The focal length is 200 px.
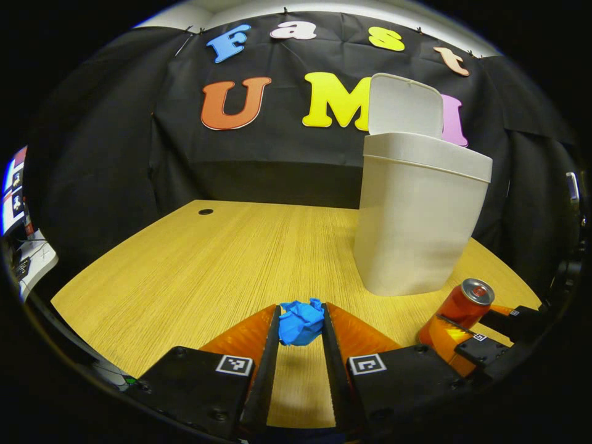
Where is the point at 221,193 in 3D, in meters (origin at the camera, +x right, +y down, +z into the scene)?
(-0.316, -0.139, 0.790)

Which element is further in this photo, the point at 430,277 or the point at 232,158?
the point at 232,158

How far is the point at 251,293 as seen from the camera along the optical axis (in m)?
0.296

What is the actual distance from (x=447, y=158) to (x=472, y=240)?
0.559 metres

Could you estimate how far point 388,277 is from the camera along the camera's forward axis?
0.273 m

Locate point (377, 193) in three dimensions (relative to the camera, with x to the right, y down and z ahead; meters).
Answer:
(0.125, -0.051, 0.283)

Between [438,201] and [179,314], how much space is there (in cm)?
41.4

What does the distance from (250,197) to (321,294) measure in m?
0.587

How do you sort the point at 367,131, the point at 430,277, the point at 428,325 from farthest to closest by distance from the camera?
1. the point at 367,131
2. the point at 430,277
3. the point at 428,325

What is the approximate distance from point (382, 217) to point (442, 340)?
0.201 metres

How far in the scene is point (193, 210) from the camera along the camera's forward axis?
614mm

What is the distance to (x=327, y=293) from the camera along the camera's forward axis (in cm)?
30.5

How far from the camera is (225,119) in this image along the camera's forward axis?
2.236ft

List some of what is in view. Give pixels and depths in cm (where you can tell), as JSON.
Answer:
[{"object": "crumpled paper", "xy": [301, 321], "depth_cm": 12.0}, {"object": "pop can", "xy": [461, 307]}, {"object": "wooden bench", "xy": [188, 265], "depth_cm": 34.3}, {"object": "desktop garbage bin", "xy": [416, 222], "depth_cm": 22.9}]

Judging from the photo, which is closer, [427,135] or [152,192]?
[427,135]

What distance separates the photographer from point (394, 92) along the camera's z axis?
303 millimetres

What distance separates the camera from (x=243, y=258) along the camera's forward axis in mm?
388

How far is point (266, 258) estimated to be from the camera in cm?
39.2
